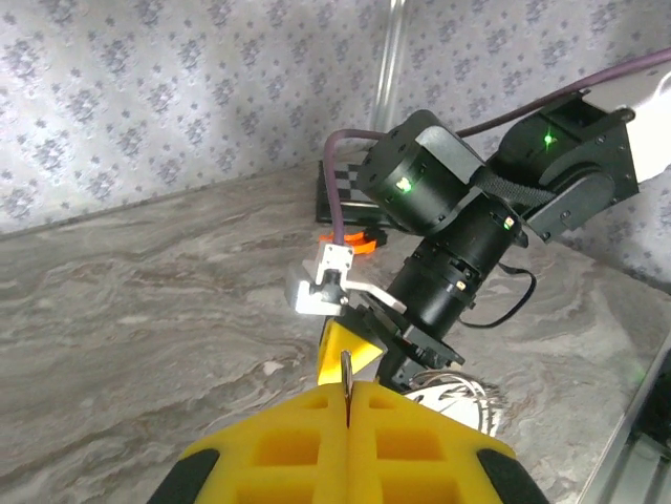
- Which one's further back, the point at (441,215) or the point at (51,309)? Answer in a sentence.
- The point at (51,309), it's more distant.
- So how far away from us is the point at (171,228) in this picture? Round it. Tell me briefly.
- 65 cm from the camera.
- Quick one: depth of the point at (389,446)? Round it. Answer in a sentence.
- The point at (389,446) sits about 7 cm away.
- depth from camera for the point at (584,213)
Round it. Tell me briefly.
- 26 cm.
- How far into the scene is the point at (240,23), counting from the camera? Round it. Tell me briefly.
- 71 cm or so.
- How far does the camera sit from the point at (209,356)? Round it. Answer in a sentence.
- The camera is 45 cm from the point at (209,356).
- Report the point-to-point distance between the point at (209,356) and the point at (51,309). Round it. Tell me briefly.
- About 21 cm.
